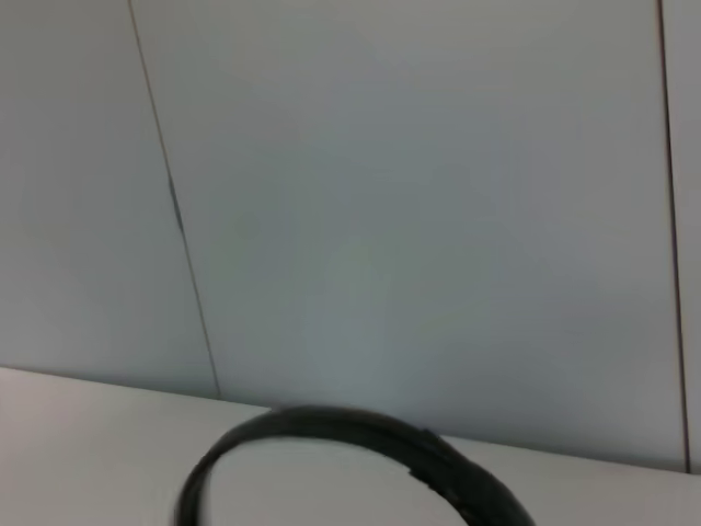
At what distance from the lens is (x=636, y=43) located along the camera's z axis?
0.354 m

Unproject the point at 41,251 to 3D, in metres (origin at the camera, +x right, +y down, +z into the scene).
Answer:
(-0.336, -0.014, 0.710)

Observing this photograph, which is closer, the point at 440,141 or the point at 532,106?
the point at 532,106

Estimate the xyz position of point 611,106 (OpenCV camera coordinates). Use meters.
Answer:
(0.140, -0.087, 0.370)

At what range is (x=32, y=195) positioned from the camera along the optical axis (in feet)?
2.256

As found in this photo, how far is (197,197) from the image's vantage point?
0.565 m

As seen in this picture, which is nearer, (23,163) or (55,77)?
(55,77)

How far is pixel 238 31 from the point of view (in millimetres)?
490

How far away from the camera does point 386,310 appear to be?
49.6 cm

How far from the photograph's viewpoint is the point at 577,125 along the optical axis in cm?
38.3

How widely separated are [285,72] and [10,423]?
42.8cm

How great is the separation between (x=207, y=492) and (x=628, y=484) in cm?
26.9

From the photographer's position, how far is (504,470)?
1.397 ft

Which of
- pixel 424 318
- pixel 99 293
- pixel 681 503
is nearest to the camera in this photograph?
pixel 681 503

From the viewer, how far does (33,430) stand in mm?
609

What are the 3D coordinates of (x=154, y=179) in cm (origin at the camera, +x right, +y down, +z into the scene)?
(-17.8, -7.5, 58.4)

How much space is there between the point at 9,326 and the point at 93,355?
0.152 meters

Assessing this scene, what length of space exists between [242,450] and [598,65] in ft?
1.186

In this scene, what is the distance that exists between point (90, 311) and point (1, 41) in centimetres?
27.6

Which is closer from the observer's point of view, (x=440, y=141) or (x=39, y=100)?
(x=440, y=141)

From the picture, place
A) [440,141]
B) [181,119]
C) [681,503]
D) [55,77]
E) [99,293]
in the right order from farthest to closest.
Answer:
[99,293] → [55,77] → [181,119] → [440,141] → [681,503]

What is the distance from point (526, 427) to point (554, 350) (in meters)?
0.065

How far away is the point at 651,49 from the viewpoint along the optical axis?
1.154 feet
